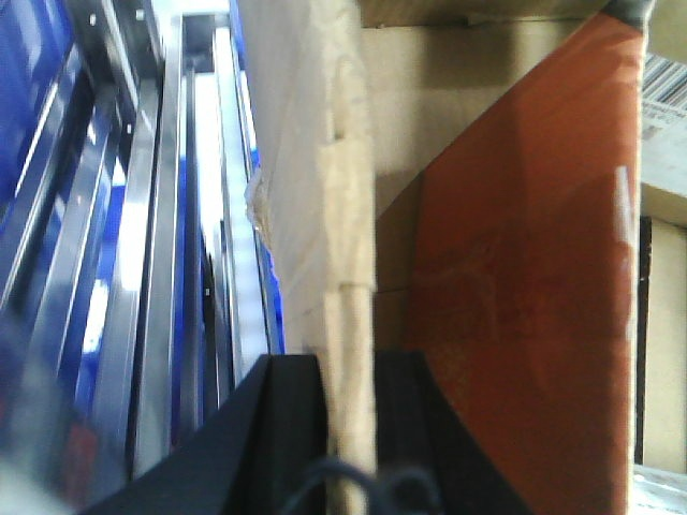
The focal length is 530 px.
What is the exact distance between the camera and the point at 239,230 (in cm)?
55.5

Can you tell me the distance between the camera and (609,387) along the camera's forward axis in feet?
0.42

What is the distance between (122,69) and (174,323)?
436 mm

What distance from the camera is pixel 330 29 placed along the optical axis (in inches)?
3.48

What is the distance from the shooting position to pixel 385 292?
29.4cm

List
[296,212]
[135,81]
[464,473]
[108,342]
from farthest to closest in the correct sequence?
[135,81], [108,342], [296,212], [464,473]

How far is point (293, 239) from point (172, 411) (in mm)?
345

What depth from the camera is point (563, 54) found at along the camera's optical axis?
0.518 feet

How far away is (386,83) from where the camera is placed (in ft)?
1.00

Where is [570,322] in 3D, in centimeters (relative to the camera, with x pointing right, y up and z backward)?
(6.5, -2.4, -14.4)

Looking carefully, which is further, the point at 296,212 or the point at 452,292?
the point at 452,292

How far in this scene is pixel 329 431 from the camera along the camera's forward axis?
8.6cm

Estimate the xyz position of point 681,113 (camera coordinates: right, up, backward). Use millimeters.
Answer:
(152, 53, -231)

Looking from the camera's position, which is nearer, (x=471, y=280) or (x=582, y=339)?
(x=582, y=339)

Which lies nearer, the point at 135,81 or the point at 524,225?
the point at 524,225

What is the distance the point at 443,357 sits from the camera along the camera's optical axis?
23.5cm

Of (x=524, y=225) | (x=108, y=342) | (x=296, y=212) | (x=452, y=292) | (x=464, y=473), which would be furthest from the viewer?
(x=108, y=342)

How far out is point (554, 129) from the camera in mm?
162

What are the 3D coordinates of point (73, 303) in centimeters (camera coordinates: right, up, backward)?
(-22.6, -6.1, -46.7)

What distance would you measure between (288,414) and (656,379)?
0.911ft

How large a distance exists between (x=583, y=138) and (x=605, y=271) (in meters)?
0.04

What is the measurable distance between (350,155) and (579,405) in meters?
0.10
